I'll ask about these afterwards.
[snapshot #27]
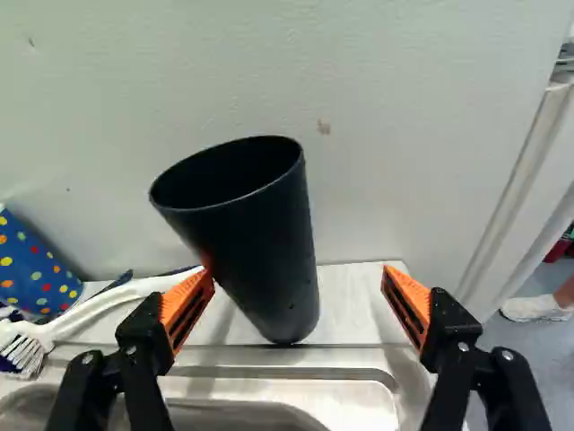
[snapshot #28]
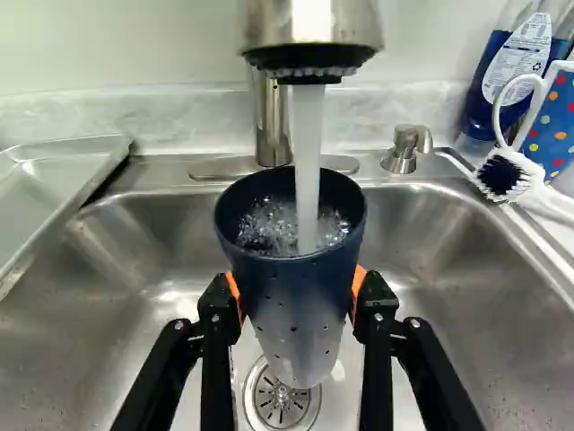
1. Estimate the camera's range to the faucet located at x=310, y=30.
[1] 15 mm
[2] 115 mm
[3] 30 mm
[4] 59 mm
4
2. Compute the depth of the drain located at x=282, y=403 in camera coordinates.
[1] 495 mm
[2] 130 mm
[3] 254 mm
3
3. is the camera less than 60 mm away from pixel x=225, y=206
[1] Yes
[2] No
2
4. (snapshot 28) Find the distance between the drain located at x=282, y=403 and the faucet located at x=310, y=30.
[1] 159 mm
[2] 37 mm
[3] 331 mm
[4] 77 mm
3
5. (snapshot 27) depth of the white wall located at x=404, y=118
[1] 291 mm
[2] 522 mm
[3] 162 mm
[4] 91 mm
3
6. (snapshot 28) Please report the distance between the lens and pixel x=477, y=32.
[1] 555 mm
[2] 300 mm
2
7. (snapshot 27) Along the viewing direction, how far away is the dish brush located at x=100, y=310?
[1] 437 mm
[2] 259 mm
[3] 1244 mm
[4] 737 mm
2
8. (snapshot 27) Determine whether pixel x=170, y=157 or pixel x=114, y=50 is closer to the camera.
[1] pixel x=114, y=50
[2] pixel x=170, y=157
1
